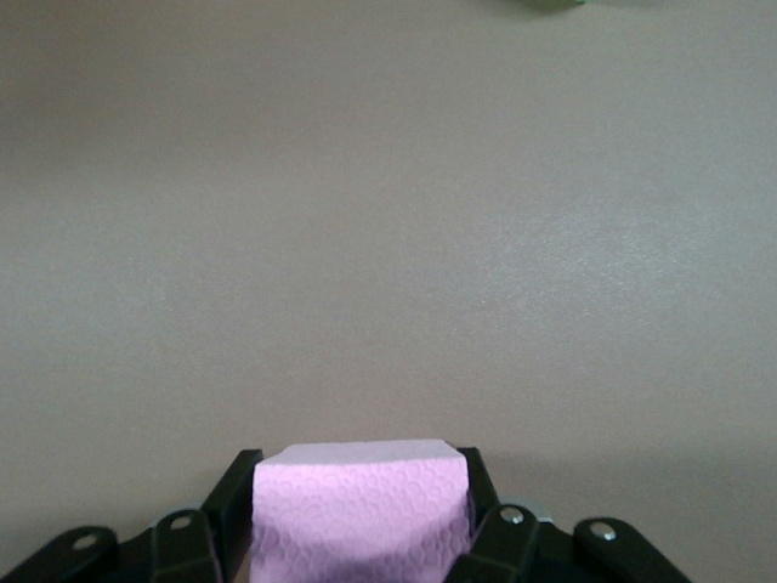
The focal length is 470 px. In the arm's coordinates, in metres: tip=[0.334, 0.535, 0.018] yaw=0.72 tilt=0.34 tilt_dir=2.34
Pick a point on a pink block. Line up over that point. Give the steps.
Pink block: at (349, 513)
Going straight down, the gripper lands at: (360, 464)
Gap right in the image ≈ 0.000 m
Gap up in the image ≈ -0.008 m
Image right, in the arm's axes = (cos(yaw), sin(yaw)) = (cos(0.72), sin(0.72)) = (0.752, 0.659)
Image up, in the arm's axes = (-sin(yaw), cos(yaw)) = (-0.659, 0.752)
Move = gap right * image right + gap up * image up = 0.000 * (0.752, 0.659) + (-0.008) * (-0.659, 0.752) = (0.005, -0.006) m
Target = tip + move = (0.334, 0.535) + (0.005, -0.006) = (0.339, 0.529) m
Distance to move = sqrt(0.005^2 + (-0.006)^2) = 0.008 m
Already lined up (within 0.02 m)? 0.008 < 0.02, so yes
